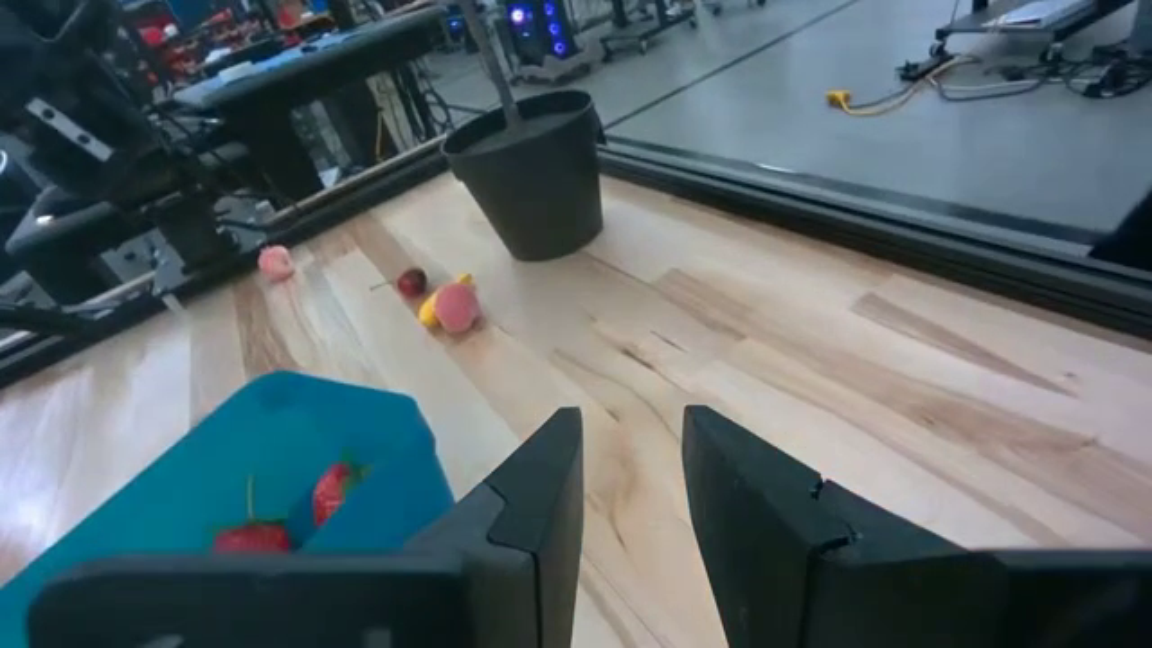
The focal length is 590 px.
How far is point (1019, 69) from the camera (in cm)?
245.0
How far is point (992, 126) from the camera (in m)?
2.148
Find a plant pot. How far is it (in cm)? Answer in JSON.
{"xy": [526, 170], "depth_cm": 40.8}
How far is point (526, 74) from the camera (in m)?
4.525
